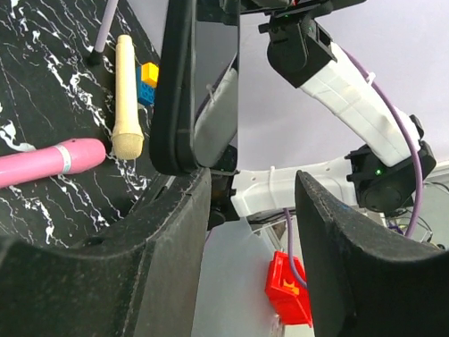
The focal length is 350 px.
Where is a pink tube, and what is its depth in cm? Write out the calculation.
Position in the image: (77, 155)
Opposite edges: (36, 150), (42, 177)
Size in pixels = sqrt((42 - 36)^2 + (177 - 150)^2) = 28 px
True size ≈ 3.2 cm
Depth = focal length * true size / size in pixels = 350 * 3.2 / 28 = 40.0 cm
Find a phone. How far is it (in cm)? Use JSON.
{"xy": [195, 106], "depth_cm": 17.1}
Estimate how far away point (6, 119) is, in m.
0.412
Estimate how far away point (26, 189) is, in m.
0.410
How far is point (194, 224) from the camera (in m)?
0.107
